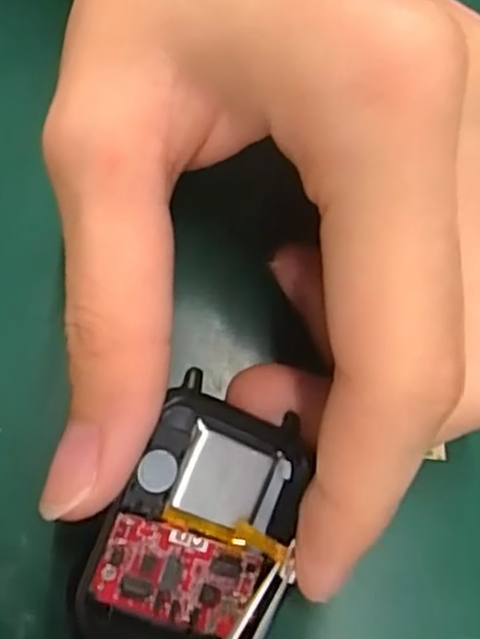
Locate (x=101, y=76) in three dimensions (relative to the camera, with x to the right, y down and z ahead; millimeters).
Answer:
(-26, -45, 112)

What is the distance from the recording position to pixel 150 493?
122 millimetres

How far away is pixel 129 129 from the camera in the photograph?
11.1cm

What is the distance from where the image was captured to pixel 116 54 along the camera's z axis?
112mm

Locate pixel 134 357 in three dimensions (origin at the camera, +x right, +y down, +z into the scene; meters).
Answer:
(-0.019, 0.005, 0.113)

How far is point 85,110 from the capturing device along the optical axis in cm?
11.2

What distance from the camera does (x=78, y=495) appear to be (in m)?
0.11

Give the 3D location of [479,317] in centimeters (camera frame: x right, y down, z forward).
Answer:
(3.8, -0.2, 11.2)

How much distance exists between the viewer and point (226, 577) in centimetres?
13.0

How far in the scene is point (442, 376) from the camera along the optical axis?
10.3 centimetres

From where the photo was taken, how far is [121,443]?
4.45 inches

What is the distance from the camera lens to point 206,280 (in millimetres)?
156
